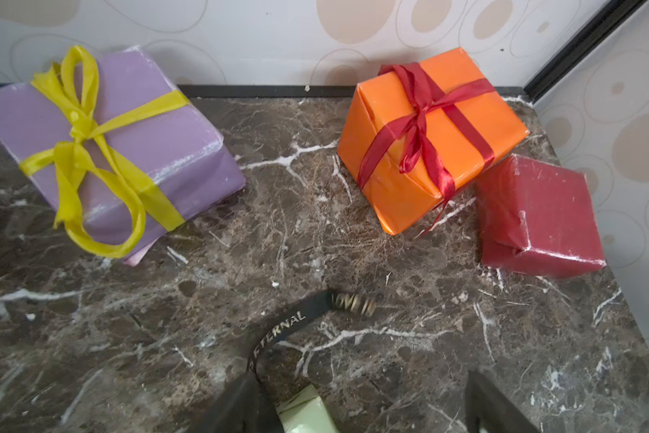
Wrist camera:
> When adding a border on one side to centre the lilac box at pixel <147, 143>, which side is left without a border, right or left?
right
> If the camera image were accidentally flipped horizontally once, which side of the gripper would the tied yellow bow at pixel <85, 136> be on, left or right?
right
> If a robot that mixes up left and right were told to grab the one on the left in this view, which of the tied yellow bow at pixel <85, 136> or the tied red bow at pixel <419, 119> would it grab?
the tied red bow
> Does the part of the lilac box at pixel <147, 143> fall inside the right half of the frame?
no
